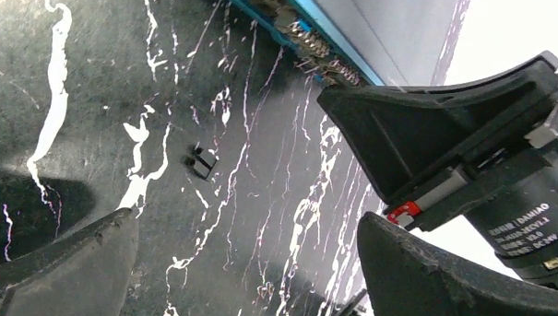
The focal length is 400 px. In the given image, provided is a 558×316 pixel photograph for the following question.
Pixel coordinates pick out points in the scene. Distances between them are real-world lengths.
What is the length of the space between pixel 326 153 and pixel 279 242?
0.086m

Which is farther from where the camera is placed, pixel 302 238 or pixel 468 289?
pixel 302 238

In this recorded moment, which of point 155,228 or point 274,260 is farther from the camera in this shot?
point 274,260

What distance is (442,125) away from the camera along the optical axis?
0.686ft

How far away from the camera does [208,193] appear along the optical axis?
0.693 feet

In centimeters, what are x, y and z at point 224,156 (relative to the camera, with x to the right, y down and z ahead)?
(-2.9, -0.1, 21.4)

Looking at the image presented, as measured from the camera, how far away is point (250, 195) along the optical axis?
0.250 m

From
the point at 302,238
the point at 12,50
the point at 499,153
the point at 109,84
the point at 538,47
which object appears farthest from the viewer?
the point at 538,47

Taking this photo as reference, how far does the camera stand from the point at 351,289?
0.614 m

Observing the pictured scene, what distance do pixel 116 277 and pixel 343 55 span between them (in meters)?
0.151

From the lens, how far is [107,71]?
0.136 metres

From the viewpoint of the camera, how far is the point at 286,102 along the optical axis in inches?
10.03

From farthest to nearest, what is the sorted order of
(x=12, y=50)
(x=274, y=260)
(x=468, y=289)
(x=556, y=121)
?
(x=274, y=260) > (x=556, y=121) > (x=12, y=50) > (x=468, y=289)

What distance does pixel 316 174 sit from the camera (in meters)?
0.338

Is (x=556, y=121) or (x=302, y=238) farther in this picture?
(x=302, y=238)

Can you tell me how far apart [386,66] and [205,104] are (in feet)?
0.448

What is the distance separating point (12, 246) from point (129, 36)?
81mm

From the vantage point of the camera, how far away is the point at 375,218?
0.431 ft

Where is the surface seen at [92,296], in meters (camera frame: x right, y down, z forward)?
(-0.049, 0.037, 0.101)

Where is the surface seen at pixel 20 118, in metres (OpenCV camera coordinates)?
(-0.077, -0.012, 0.114)

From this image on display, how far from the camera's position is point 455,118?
0.653ft

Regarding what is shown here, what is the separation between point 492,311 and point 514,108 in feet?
0.447

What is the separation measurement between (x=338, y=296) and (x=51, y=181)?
47.9 centimetres
